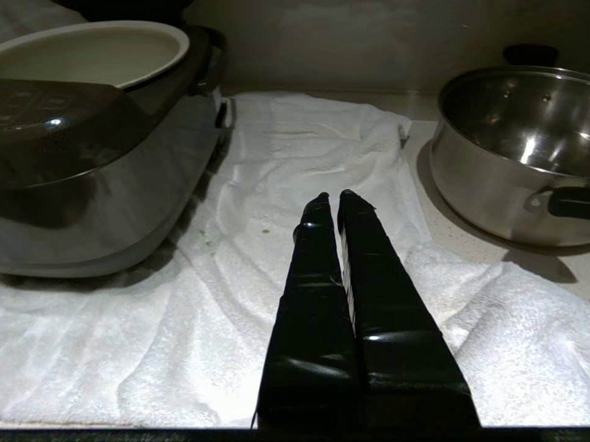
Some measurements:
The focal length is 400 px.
What's the depth of the surface at (539, 371) in this frame?

Approximately 27 cm.

Camera distance of the surface at (507, 29)?

Depth: 60 cm.

whats closer to the camera the surface at (401, 164) or the surface at (108, 196)

The surface at (108, 196), by the look of it.

Quick one: depth of the surface at (191, 153)?

44 cm, roughly.

